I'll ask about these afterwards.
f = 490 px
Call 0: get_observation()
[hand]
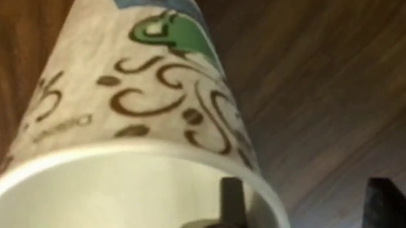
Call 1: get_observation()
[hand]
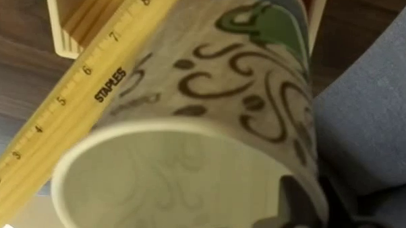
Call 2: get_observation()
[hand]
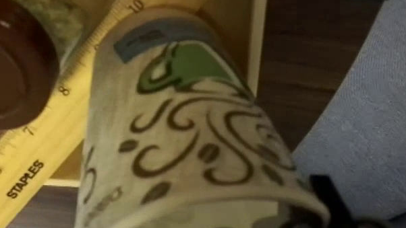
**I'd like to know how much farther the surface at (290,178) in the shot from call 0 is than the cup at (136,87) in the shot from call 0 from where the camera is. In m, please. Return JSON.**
{"value_m": 0.157}

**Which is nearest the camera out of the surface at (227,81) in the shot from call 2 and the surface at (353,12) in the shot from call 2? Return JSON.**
{"value": "surface at (227,81) in the shot from call 2"}

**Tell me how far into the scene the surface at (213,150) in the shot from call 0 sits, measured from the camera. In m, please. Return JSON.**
{"value_m": 0.115}

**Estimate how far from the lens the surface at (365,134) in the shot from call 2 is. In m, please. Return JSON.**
{"value_m": 1.067}

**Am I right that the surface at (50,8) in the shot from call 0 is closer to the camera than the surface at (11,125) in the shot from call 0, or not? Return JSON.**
{"value": true}

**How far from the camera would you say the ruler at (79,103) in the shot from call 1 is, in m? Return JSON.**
{"value_m": 0.262}

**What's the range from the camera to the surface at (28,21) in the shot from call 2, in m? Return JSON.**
{"value_m": 0.155}

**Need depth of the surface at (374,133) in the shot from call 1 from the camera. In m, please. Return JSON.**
{"value_m": 1.152}

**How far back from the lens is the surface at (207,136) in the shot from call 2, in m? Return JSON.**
{"value_m": 0.143}

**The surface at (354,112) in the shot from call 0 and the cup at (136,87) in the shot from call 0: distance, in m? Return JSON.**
{"value_m": 0.157}

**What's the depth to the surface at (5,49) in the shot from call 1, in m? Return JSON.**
{"value_m": 0.351}

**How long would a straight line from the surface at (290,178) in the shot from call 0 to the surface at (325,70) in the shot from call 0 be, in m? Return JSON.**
{"value_m": 0.077}

